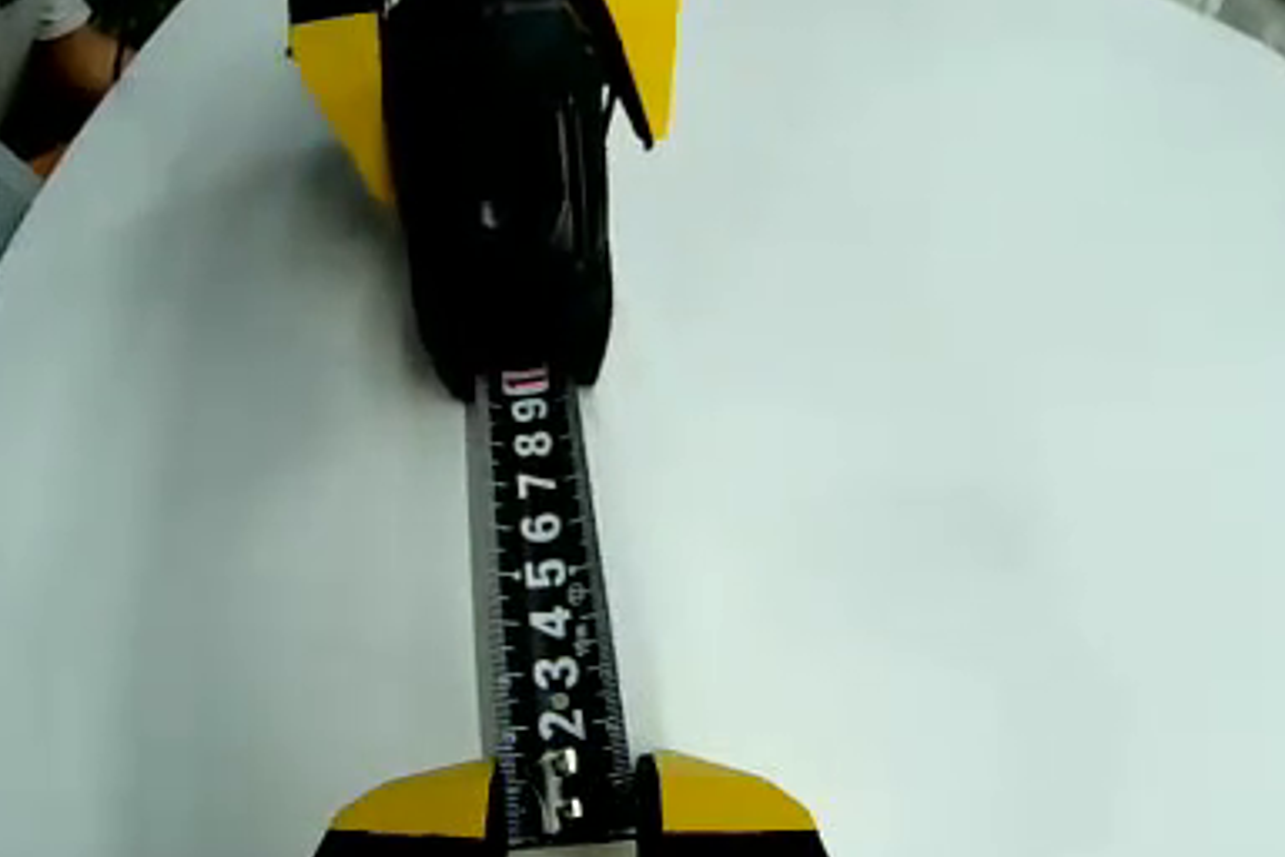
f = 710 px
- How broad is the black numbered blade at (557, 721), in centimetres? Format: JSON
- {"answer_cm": 2.4}
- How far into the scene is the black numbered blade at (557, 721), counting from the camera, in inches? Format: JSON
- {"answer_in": 4.7}
